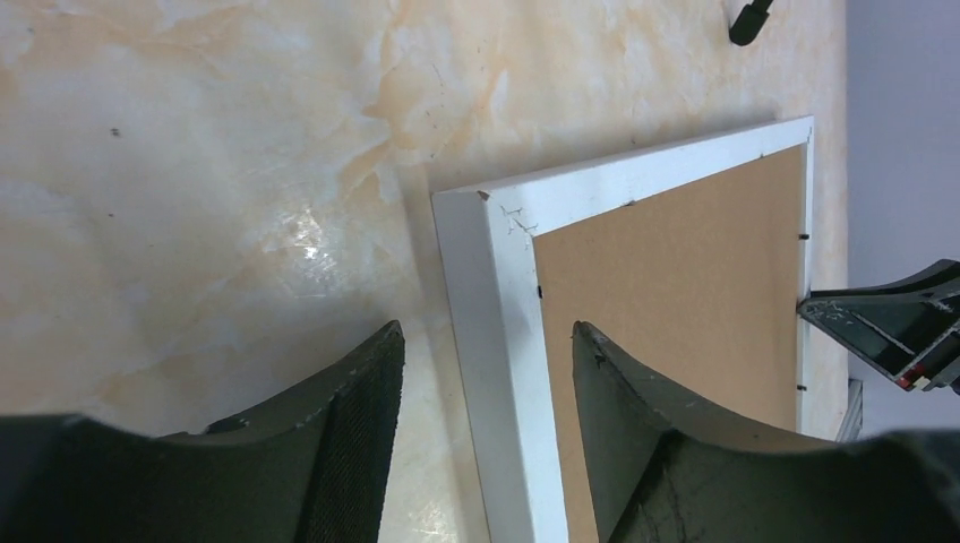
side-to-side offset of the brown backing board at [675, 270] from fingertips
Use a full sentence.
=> The horizontal offset in the image from the tool tip to the brown backing board at [675, 270] is 8.9 centimeters right.
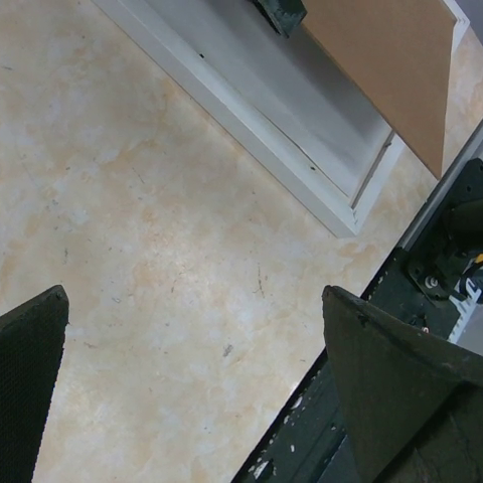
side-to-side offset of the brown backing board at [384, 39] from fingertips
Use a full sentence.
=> The horizontal offset in the image from the tool tip to the brown backing board at [384, 39] is 15.2 centimeters right.
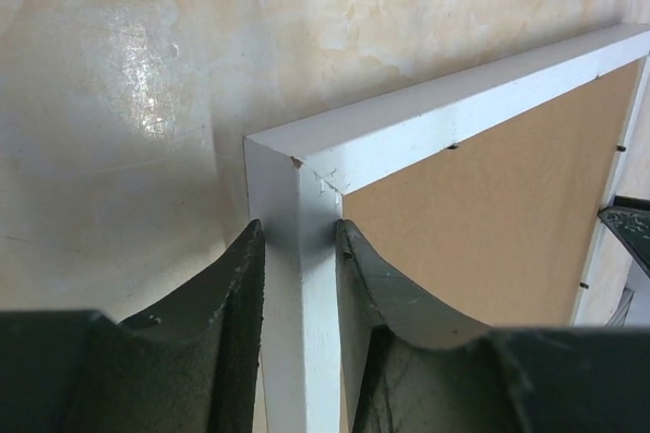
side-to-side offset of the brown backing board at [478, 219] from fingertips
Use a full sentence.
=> The horizontal offset in the image from the tool tip to the brown backing board at [478, 219] is 9.1 centimeters right.
